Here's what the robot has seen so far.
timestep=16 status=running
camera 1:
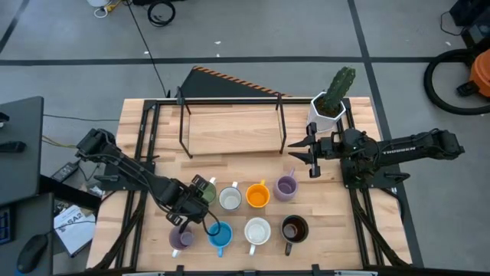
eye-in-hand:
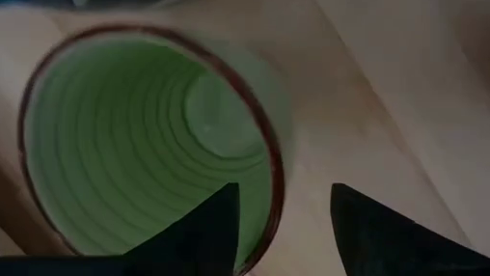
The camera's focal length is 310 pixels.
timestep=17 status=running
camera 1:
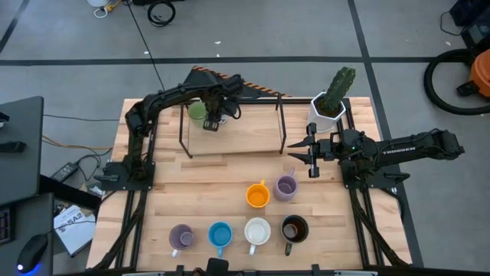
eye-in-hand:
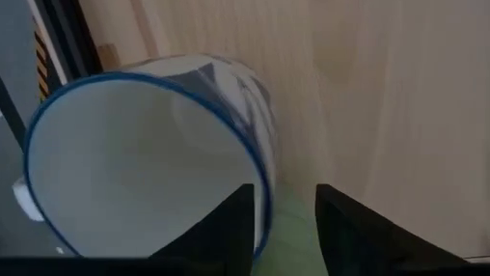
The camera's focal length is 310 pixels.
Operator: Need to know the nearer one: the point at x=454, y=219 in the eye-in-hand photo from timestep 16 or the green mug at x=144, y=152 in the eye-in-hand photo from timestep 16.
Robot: green mug at x=144, y=152 in the eye-in-hand photo from timestep 16
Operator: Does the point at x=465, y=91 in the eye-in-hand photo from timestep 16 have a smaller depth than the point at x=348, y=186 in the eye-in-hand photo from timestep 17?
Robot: Yes
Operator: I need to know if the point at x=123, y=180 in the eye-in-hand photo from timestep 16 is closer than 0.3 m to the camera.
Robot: Yes
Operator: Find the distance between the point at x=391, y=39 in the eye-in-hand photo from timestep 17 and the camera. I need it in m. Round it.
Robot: 0.17
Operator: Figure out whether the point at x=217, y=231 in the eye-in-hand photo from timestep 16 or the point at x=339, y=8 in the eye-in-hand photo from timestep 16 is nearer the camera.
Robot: point at x=217, y=231 in the eye-in-hand photo from timestep 16
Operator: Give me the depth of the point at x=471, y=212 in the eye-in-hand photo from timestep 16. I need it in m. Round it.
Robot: 0.18
